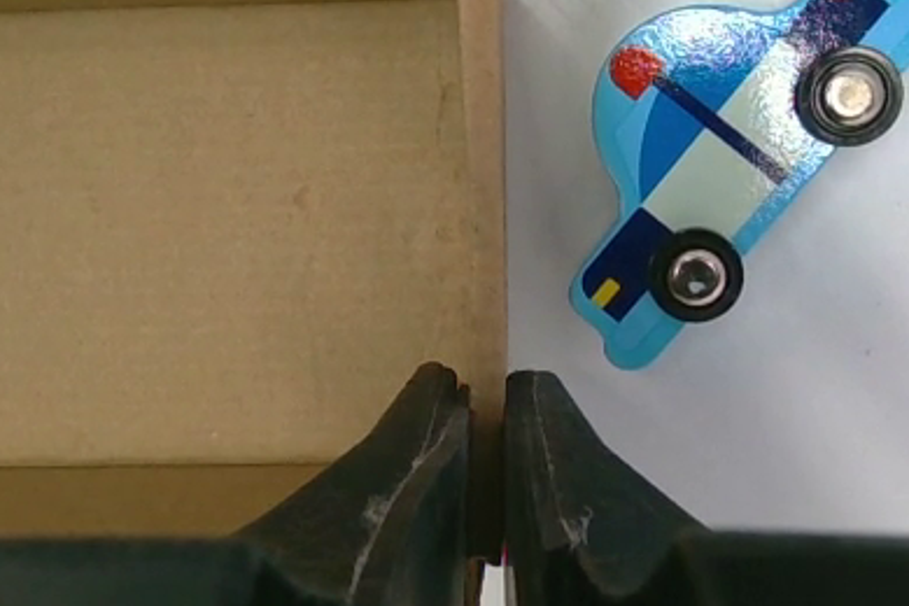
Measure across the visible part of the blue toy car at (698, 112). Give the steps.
True size: about 3.9 cm
Opposite edges: (620, 43), (793, 195)
Apparent size = sqrt((793 - 620)^2 + (195 - 43)^2) = 230 px
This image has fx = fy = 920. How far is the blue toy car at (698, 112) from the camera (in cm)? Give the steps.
Depth = focal length * true size / apparent size = 920 * 3.9 / 230 = 15.6 cm
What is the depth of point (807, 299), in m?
0.181
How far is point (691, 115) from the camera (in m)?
0.156
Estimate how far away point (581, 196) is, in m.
0.178
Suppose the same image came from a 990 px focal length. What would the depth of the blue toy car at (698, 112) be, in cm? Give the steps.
Depth = focal length * true size / apparent size = 990 * 3.9 / 230 = 16.8 cm
